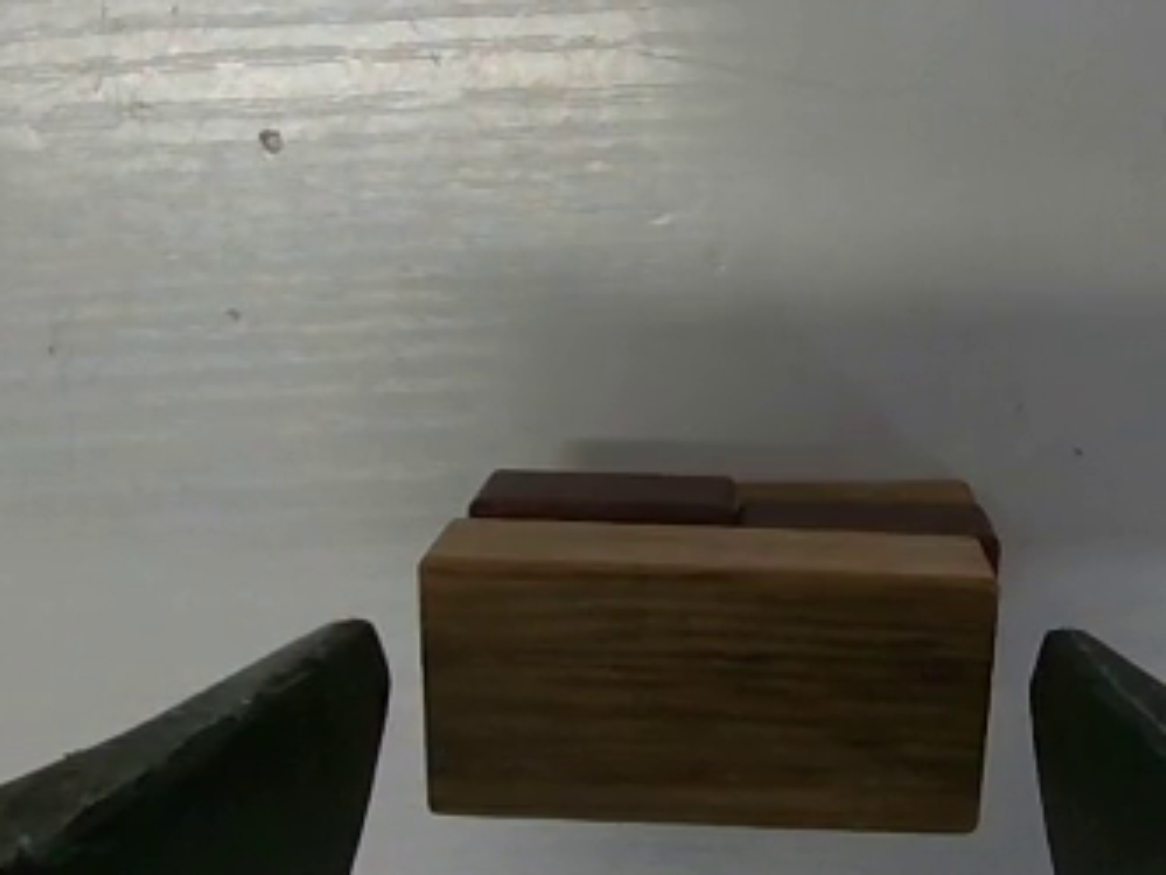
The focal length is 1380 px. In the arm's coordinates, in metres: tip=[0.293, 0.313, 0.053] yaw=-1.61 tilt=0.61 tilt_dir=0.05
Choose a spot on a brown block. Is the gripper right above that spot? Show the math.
Brown block: at (628, 673)
Going straight down, the gripper lands at: (701, 663)
Error right in the picture ~ -0.007 m
Error up in the picture ~ 0.002 m
Picture right, in the arm's axes = (cos(yaw), sin(yaw)) = (cos(-1.61), sin(-1.61)) = (-0.039, -0.999)
Picture up, in the arm's axes = (-sin(yaw), cos(yaw)) = (0.999, -0.039)
Move = error right * picture right + error up * picture up = -0.007 * (-0.039, -0.999) + 0.002 * (0.999, -0.039) = (0.002, 0.007) m
New position = tip + move = (0.293, 0.313) + (0.002, 0.007) = (0.295, 0.320) m
Distance to move = sqrt(0.002**2 + 0.007**2) = 0.007 m
Lined up (within 0.02 m)? 0.007 < 0.02, so yes
